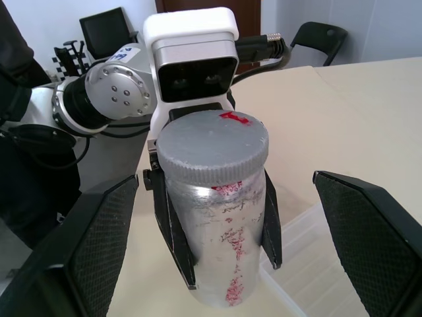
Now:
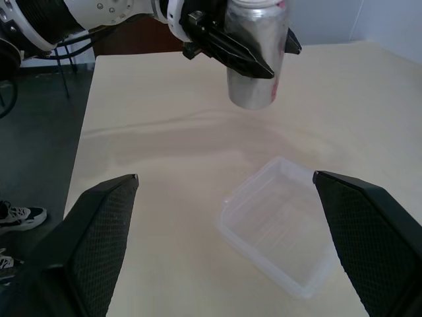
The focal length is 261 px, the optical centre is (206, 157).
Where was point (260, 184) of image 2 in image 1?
[310, 225]
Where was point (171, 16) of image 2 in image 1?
moved
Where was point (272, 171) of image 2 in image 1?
hidden
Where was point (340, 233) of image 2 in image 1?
on the gripper
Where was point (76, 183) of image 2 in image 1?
hidden
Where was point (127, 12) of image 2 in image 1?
moved
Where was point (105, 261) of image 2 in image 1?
on the gripper
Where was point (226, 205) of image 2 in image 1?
hidden
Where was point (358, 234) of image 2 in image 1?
on the gripper
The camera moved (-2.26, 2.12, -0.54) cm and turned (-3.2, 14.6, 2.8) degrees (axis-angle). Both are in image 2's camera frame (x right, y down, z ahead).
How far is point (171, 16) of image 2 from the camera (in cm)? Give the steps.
Match in image 1: it moved, so can't triangulate
Estimated depth ≈ 22.3 cm
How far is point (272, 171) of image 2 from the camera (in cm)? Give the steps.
Match in image 1: hidden, so can't triangulate
Estimated depth ≈ 32.2 cm
